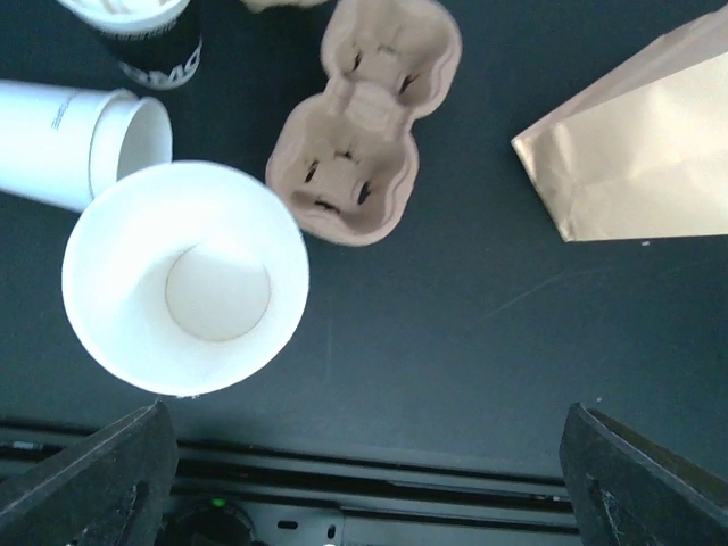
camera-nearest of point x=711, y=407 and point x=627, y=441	point x=627, y=441
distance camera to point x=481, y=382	396 millimetres
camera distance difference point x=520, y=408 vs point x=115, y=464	331 millimetres
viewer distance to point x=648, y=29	459 millimetres
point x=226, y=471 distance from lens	348 millimetres
